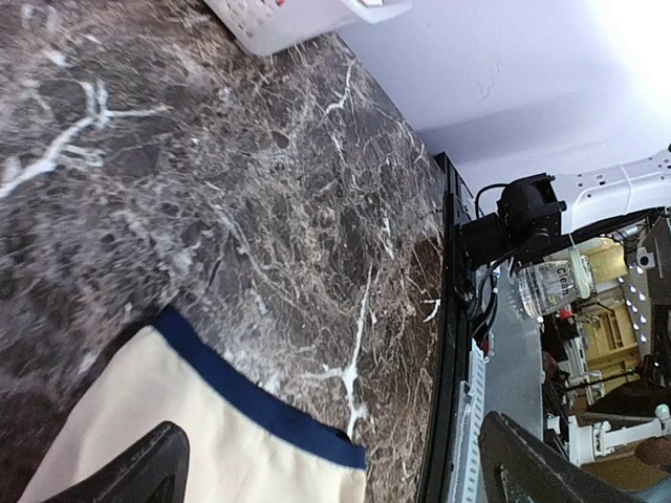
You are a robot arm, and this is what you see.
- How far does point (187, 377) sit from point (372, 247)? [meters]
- 0.203 meters
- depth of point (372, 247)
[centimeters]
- 30.8 centimeters
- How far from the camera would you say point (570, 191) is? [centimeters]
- 35.5 centimeters
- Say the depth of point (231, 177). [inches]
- 8.4 inches
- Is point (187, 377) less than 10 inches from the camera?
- yes
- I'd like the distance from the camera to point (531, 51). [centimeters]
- 44.0 centimeters
